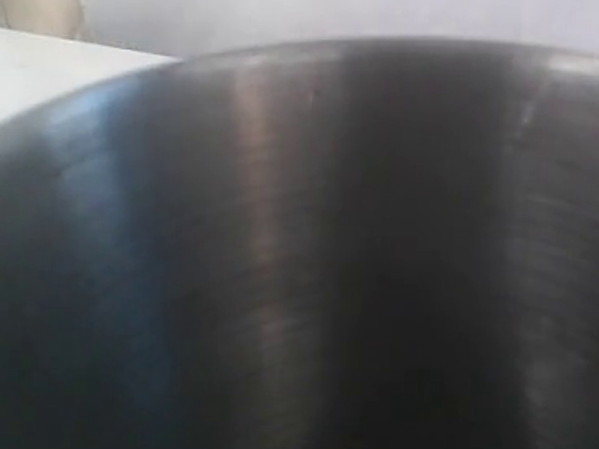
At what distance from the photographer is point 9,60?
57.8cm

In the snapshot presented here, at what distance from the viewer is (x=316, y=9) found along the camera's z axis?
1.692 feet

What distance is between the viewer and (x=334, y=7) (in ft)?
1.663

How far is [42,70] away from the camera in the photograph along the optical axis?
0.549 m
